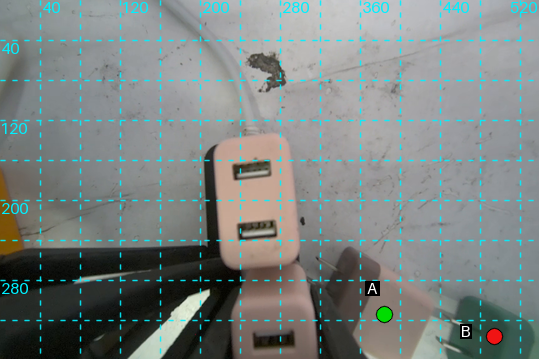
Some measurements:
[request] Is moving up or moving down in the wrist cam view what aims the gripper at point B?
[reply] Down
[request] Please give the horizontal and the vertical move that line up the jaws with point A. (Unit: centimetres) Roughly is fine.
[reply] Right 6 cm; down 2 cm
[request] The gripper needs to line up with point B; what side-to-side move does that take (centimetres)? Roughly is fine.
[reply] Right 11 cm
